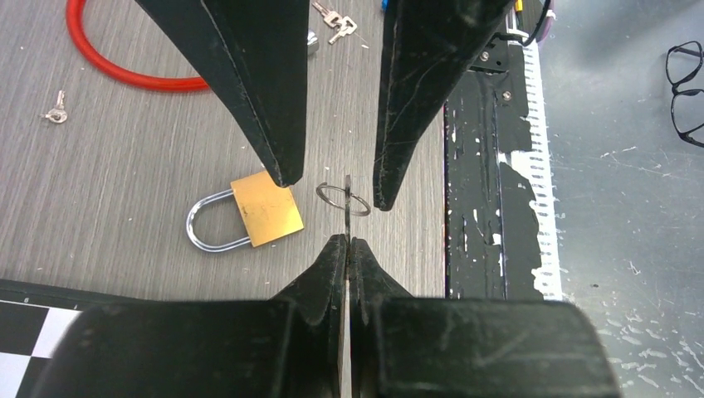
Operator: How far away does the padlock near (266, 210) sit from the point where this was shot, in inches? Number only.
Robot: 13.1
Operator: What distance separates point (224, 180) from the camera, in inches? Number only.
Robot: 13.7
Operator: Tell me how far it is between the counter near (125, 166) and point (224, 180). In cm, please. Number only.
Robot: 9.1
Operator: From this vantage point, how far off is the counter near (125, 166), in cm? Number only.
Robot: 33.6
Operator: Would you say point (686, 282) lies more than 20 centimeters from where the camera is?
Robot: yes
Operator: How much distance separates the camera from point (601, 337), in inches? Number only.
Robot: 14.7
